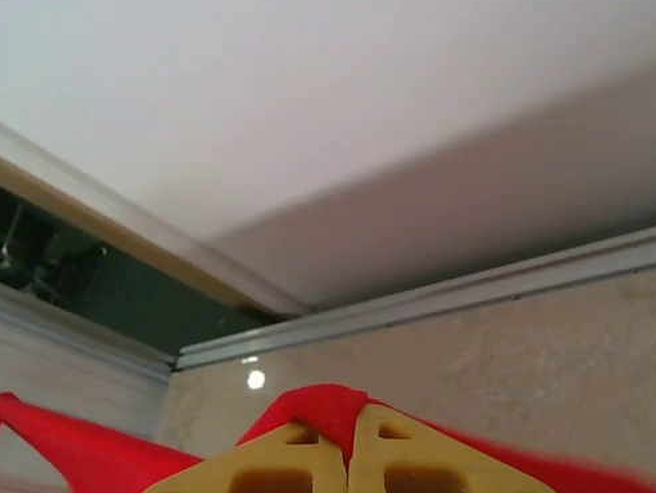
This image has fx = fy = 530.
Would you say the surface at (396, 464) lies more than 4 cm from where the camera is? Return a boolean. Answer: true
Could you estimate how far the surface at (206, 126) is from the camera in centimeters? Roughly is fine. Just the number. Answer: 55
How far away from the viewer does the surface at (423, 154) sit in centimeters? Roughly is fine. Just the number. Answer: 54
